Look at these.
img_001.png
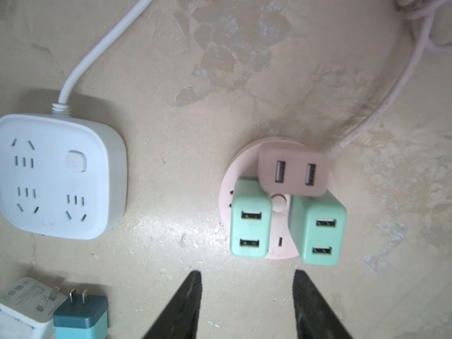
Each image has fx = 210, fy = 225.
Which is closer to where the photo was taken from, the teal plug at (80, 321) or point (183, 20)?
point (183, 20)
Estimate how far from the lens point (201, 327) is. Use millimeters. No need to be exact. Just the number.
244
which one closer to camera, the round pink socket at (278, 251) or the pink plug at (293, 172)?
pink plug
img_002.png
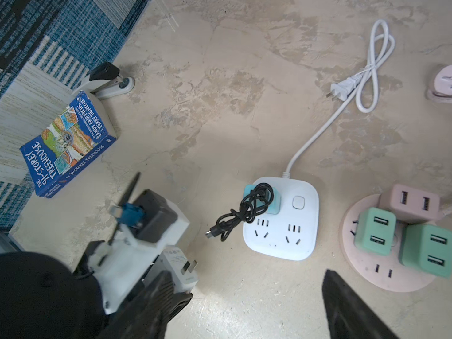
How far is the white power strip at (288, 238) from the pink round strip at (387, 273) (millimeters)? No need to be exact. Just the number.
111
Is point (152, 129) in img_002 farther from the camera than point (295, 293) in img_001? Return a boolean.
true
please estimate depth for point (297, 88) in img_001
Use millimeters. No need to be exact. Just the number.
178
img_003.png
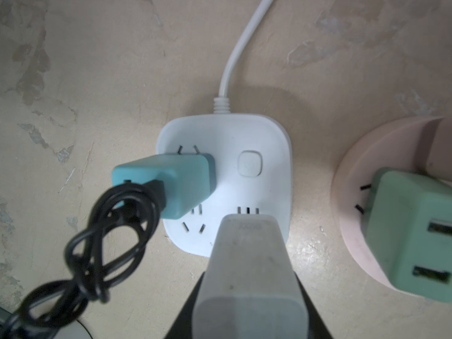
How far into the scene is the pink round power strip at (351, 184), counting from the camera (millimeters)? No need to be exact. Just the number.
115
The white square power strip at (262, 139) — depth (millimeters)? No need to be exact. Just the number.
128
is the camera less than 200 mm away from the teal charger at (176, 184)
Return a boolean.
true
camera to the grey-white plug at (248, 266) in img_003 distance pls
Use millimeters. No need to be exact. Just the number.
67
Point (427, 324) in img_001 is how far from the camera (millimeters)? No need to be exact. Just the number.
210
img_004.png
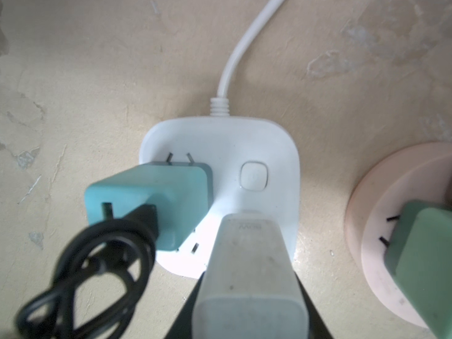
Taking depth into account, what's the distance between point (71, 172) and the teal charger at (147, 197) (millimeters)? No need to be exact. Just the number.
141
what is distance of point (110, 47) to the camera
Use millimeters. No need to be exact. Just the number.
153
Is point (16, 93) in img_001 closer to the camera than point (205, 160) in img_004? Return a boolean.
false
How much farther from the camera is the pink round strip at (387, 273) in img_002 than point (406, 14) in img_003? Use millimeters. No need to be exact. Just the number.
98
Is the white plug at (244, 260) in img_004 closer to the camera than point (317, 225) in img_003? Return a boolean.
true
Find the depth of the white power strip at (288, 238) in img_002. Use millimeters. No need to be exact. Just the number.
261
